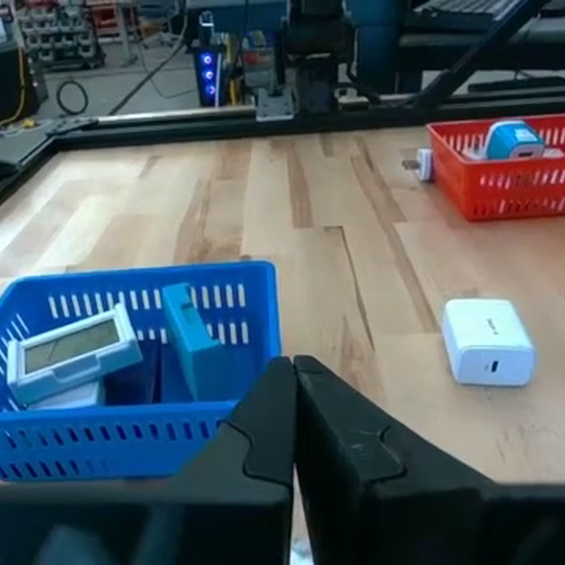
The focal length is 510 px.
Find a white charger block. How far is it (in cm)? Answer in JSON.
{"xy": [487, 342], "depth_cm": 26.3}
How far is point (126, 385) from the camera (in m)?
0.28
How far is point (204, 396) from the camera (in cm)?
24.6
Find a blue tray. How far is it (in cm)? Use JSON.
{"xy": [104, 441], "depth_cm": 21.4}
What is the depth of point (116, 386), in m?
0.28
